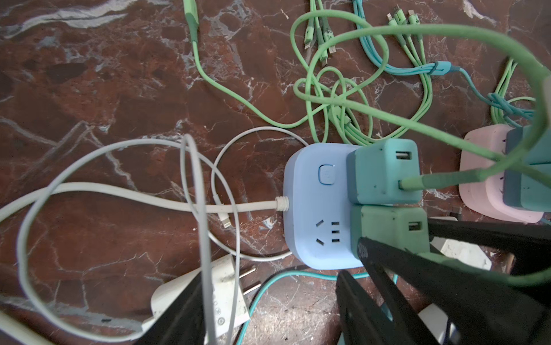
### Pulling the teal adapter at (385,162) to centre it in the picture: is the leading edge its right or left side?
1: right
2: left
2

### After a quarter turn counterclockwise, is the white plug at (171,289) below or above the teal adapter?
1: above
2: below
2

### Should a rope on the white plug be pulled rightwards to centre it in the frame?
1: no
2: yes
2

